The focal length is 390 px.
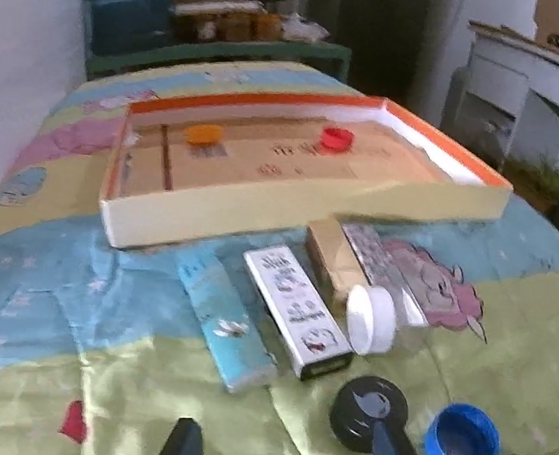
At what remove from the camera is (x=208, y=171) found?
29.5cm

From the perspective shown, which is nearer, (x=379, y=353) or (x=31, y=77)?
(x=379, y=353)

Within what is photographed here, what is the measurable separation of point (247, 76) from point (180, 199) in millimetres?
523

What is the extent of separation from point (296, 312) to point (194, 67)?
0.721 m

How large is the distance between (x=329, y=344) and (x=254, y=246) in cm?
8.4

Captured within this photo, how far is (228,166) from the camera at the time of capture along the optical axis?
0.999ft

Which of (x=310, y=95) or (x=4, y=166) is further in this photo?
(x=310, y=95)

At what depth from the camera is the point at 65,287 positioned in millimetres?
187

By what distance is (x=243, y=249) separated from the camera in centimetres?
21.8

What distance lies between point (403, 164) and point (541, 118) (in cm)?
131.6

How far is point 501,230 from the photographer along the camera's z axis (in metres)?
0.280

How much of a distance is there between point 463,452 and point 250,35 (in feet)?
4.141

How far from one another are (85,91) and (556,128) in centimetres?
161.2

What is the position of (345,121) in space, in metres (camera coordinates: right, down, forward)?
(0.077, -0.130, 0.449)

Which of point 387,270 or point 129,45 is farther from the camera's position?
point 129,45

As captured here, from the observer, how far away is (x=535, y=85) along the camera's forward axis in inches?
43.93

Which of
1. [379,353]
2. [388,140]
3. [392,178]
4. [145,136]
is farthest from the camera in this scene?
[388,140]

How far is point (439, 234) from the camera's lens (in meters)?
0.245

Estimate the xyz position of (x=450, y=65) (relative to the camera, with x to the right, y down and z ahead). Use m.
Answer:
(1.020, -1.072, 2.106)

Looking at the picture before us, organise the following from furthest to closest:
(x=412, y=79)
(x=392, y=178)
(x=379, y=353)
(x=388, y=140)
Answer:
(x=412, y=79), (x=388, y=140), (x=392, y=178), (x=379, y=353)

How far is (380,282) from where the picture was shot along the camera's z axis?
17.9 centimetres

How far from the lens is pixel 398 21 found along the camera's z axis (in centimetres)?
205.0

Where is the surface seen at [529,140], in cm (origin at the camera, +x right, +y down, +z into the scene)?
(96.2, -40.7, 127.9)
